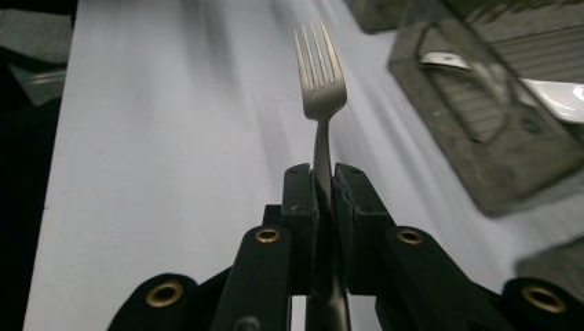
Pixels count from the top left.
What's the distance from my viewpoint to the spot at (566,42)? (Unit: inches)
10.8 in.
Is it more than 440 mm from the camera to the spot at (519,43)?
No.
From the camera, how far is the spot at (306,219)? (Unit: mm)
75 mm.
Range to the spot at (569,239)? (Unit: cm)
17.8 cm.
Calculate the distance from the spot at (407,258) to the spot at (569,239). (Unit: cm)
18.7 cm.
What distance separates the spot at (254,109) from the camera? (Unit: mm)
228 mm.
